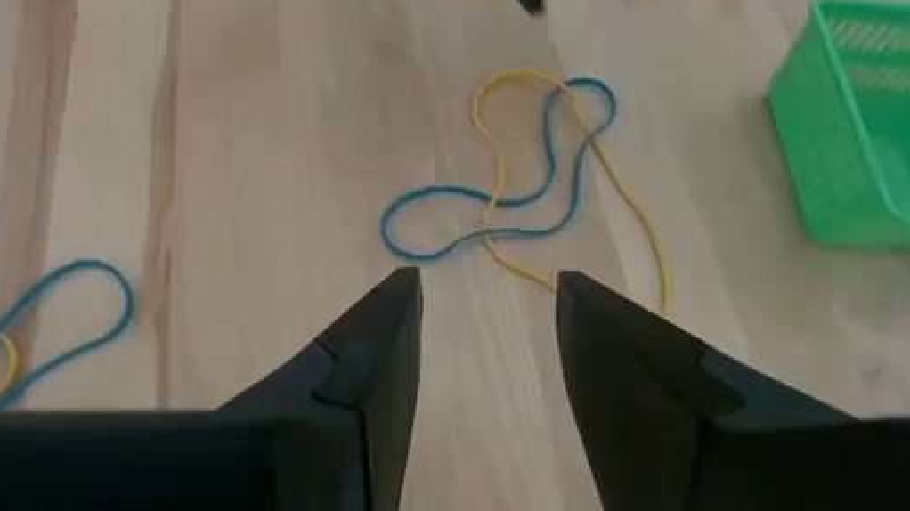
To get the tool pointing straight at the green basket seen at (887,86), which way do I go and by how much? right 226mm; up 3mm
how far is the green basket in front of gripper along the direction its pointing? 207mm
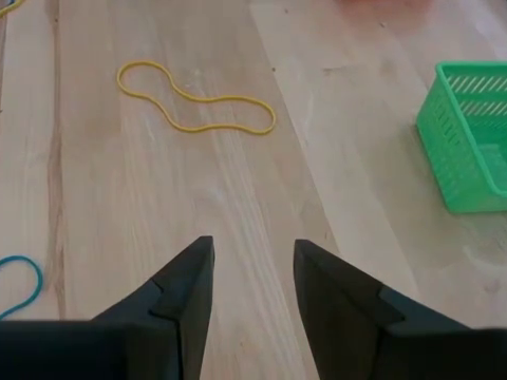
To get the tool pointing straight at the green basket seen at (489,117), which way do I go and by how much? right 222mm; up 12mm
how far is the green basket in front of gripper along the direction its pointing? 207mm
